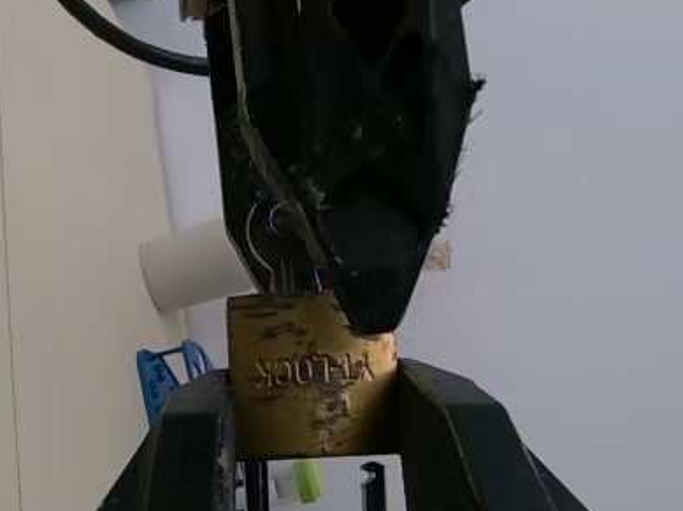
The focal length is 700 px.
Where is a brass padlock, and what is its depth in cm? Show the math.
Pixel: (311, 373)
Edge pixels: (231, 379), (395, 370)
Size in pixels = sqrt((395 - 231)^2 + (379 - 370)^2) = 164 px
Real size: about 2.3 cm
Distance = focal length * real size / size in pixels = 700 * 2.3 / 164 = 9.8 cm
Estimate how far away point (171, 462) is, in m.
0.07
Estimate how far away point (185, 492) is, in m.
0.07
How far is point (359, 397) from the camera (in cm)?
9.6
